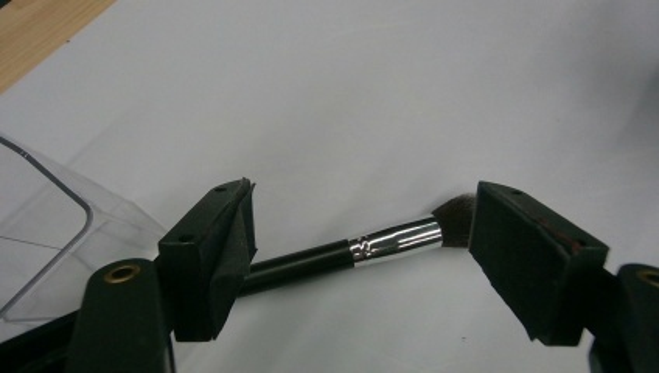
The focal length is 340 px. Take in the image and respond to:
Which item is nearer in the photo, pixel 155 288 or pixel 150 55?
pixel 155 288

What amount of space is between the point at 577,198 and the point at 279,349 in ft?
0.67

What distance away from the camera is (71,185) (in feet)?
0.70

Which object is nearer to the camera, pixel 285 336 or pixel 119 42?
pixel 285 336

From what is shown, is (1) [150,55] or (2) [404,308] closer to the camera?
(2) [404,308]

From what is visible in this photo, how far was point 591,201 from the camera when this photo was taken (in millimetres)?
212

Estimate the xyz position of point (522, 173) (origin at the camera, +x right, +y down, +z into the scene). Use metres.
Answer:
(0.126, -0.009, 0.219)

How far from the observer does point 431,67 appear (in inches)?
9.72

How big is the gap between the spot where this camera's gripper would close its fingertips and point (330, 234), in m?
0.10

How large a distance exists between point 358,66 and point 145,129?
0.16m

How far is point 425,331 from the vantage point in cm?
18.7

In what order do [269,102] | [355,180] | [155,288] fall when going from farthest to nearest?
[269,102], [355,180], [155,288]

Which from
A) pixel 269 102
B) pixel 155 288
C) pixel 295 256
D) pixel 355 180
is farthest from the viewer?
pixel 269 102

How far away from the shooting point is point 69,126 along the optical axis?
23.1cm

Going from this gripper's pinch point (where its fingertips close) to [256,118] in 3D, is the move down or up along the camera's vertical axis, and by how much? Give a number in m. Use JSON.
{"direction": "up", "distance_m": 0.054}

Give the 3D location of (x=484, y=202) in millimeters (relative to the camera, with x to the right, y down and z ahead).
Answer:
(43, 4, 94)

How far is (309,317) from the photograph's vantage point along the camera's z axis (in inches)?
7.47

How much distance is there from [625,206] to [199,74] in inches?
11.79

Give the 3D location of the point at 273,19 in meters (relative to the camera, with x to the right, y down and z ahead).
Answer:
(-0.045, -0.131, 0.262)

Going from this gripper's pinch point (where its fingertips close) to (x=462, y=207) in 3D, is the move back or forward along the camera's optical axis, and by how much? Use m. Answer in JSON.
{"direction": "forward", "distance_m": 0.074}

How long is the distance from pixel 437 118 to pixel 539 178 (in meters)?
0.07

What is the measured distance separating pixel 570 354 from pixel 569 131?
0.14 meters

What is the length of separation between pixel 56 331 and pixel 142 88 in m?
0.22

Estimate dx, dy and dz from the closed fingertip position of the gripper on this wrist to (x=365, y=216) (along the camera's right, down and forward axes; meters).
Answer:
(0.013, 0.011, 0.096)

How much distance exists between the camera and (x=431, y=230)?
0.612ft

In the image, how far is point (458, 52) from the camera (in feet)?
0.82

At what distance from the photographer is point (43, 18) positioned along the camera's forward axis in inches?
11.45
